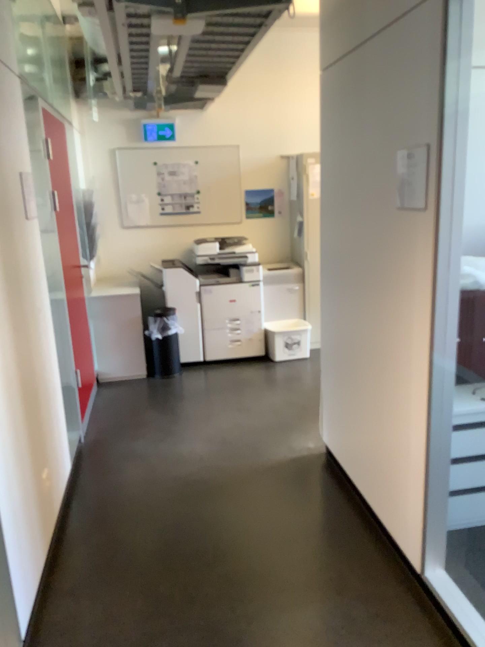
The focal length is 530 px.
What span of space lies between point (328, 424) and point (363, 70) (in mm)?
1901

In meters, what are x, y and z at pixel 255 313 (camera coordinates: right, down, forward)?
(0.13, -0.03, 4.98)

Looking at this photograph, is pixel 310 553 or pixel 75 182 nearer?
pixel 310 553

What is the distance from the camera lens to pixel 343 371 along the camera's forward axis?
9.24ft

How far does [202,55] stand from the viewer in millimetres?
2945

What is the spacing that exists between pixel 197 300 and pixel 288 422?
1643mm

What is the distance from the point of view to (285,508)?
269 centimetres

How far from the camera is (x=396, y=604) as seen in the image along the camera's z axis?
206cm

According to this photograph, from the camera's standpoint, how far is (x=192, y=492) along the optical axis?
2.87m

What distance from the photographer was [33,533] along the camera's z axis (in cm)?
208

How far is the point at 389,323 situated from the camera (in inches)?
86.6

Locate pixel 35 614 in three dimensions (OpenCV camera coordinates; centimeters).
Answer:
(-79, 115, 205)

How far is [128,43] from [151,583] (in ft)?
8.21

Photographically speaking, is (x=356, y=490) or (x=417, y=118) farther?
(x=356, y=490)

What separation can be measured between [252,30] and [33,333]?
5.75 ft

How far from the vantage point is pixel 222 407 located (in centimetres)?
397

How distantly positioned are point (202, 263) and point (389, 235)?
2905 mm

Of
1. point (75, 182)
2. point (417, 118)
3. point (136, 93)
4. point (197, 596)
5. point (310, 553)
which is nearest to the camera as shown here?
point (417, 118)

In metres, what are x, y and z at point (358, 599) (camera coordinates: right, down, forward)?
(0.46, 1.10, 2.08)

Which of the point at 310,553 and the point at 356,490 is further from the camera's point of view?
the point at 356,490

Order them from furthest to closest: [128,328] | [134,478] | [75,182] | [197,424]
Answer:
[128,328] > [75,182] > [197,424] > [134,478]

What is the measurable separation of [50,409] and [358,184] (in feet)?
5.85

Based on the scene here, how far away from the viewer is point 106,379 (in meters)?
4.66
